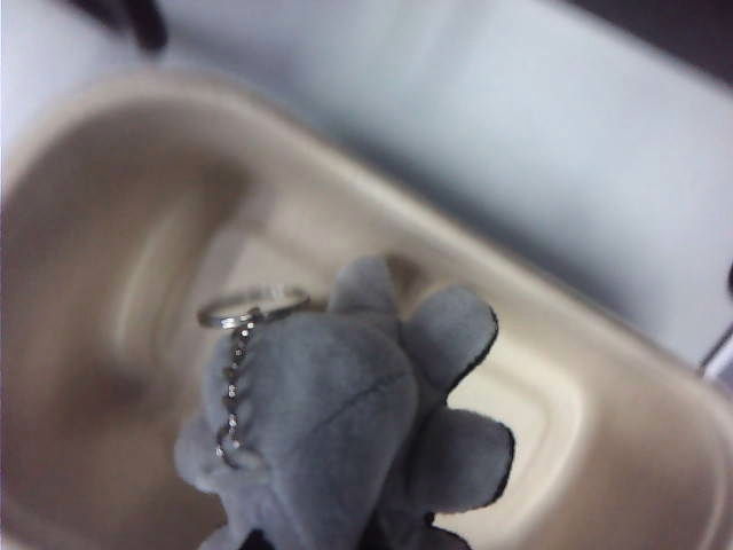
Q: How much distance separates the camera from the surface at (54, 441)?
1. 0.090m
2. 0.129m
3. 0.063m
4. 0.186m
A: 2
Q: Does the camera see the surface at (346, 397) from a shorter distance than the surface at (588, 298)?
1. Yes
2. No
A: 1
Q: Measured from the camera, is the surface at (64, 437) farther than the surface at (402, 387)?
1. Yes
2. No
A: 1
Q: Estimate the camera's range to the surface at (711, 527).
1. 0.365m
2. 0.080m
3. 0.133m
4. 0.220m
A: 3
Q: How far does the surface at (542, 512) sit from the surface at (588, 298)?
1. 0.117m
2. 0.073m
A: 2
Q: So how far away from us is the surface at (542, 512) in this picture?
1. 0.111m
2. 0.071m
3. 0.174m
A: 3
